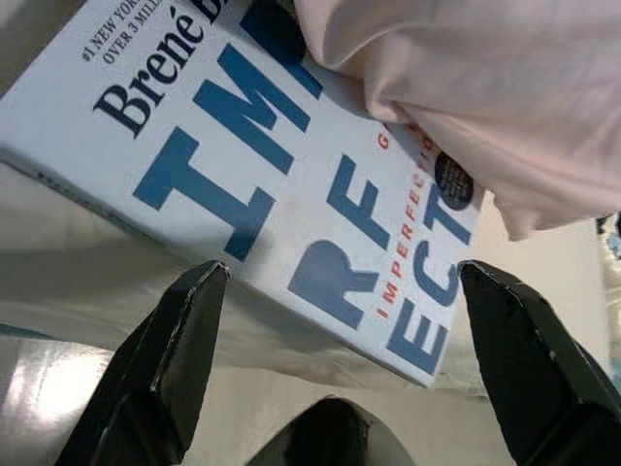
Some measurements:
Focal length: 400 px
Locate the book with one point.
291,185

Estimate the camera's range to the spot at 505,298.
89 millimeters

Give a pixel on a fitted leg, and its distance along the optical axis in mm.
No fitted leg in view, so I can't say.

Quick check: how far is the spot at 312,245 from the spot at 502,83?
97 millimeters

